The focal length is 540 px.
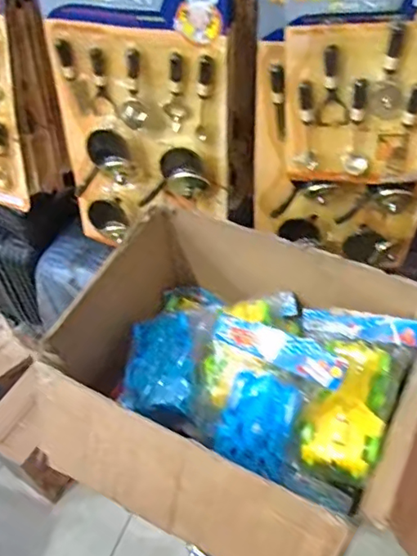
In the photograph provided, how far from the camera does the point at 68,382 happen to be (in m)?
0.623

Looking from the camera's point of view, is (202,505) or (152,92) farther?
(152,92)

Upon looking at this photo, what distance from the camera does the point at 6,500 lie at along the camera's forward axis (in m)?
1.423

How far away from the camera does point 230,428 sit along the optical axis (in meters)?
0.663

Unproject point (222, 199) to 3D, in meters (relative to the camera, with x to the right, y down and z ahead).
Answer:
(0.025, -0.135, 0.928)

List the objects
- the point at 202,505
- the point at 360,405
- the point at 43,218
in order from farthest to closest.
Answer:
the point at 43,218
the point at 360,405
the point at 202,505

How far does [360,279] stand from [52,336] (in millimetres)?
407

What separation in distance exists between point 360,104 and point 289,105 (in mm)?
100

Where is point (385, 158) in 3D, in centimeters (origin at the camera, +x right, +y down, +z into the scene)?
(25.9, -17.5, 78.5)

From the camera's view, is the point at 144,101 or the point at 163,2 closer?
the point at 163,2

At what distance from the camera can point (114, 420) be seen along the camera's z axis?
611 millimetres

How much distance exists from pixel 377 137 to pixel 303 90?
126 millimetres

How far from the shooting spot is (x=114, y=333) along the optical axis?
0.810 metres

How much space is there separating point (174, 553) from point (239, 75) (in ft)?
3.609

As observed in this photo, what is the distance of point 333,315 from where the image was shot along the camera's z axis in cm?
74.2

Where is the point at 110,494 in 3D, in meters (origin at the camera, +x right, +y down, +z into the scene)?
(-0.116, 0.257, 0.647)

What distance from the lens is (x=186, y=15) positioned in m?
0.744

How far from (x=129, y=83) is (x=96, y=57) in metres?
0.062

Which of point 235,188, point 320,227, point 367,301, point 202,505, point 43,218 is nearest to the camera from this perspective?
point 202,505

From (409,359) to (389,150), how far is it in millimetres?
301

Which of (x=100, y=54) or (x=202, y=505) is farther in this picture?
(x=100, y=54)

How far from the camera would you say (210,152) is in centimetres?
85.6

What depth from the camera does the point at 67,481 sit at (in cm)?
141.1
